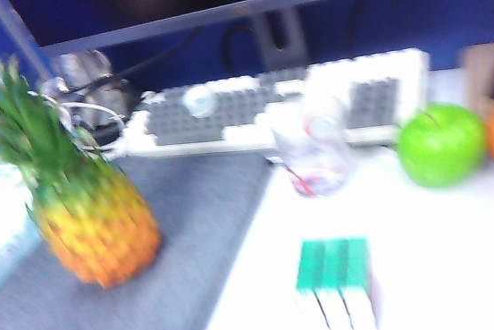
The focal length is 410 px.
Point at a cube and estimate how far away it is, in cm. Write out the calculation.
Pixel: (338, 278)
Edge pixels: (296, 288), (369, 284)
Size in pixels = √((369 - 296)² + (288 - 284)²) = 73 px
Real size ≈ 5.3 cm
Depth = focal length · real size / size in pixels = 410 · 5.3 / 73 = 29.8 cm
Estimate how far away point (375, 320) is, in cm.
33.7
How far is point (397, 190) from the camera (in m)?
0.435
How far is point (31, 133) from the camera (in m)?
0.352
